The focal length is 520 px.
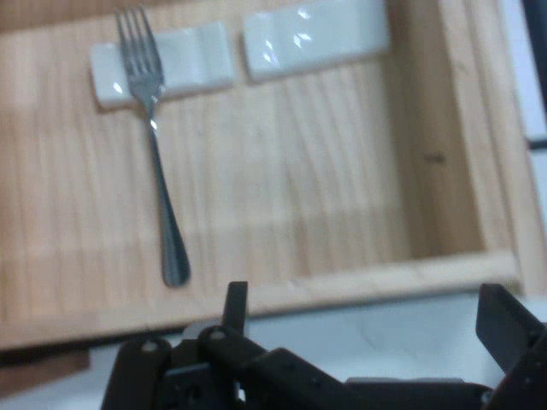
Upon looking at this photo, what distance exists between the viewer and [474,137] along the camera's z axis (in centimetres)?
29.1

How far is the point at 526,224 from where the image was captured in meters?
0.275

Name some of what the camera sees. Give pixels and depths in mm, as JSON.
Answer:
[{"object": "fork", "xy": [154, 154], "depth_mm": 399}]

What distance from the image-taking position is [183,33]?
0.396 metres

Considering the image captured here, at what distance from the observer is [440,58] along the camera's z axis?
0.321 meters

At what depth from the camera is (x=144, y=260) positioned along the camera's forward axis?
0.388m

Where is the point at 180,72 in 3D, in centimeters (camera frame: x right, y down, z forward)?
(-7.1, -10.1, 39.4)

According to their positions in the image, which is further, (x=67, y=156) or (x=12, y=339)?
(x=67, y=156)

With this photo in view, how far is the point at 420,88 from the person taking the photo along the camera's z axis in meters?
0.368

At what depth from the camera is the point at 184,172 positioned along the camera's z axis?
39.6 cm

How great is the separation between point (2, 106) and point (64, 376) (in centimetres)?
21.7

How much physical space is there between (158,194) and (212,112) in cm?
7.6

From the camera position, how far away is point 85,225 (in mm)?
396

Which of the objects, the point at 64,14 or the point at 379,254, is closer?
the point at 379,254

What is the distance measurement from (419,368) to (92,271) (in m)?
0.247

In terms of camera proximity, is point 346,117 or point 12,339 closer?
point 12,339

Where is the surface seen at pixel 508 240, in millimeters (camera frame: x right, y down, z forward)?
(123, 19, 274)

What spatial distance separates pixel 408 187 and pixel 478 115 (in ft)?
0.313
